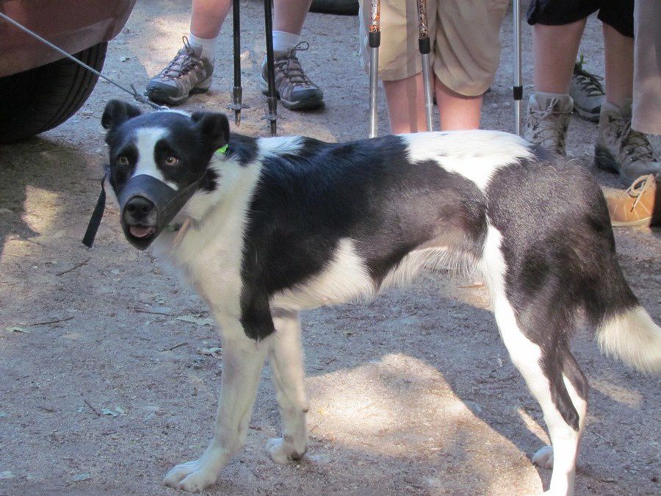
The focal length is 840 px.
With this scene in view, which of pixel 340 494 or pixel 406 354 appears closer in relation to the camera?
pixel 340 494

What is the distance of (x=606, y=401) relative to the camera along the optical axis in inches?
132

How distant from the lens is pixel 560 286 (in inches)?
105

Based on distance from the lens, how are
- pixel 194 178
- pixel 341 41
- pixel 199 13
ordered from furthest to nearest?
pixel 341 41 → pixel 199 13 → pixel 194 178

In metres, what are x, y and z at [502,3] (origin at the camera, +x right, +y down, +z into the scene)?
(0.86, -1.22, 4.21)

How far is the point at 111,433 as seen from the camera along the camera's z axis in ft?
10.2

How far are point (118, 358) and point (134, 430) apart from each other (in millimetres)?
546

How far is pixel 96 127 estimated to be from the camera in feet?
19.4

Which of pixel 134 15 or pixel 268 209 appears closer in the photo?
pixel 268 209

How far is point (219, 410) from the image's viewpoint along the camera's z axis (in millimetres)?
2826

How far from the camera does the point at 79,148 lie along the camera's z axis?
5.55 m

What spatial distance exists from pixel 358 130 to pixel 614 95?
1.79 meters

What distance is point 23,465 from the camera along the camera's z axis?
287 centimetres

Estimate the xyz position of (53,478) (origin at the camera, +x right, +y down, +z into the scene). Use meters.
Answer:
(-0.92, 0.77, 2.81)

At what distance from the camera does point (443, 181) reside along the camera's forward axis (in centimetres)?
269

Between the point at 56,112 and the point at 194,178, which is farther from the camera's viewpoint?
the point at 56,112

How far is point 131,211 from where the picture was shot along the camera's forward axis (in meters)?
2.41

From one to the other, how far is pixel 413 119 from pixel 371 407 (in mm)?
1860

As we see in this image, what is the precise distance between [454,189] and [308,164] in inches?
19.6

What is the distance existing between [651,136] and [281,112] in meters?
2.80

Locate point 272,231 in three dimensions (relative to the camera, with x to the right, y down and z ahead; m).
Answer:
(-0.19, -0.05, 2.72)

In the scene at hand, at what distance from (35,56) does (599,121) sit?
356 centimetres

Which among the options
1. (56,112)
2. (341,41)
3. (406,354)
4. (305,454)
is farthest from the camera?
(341,41)
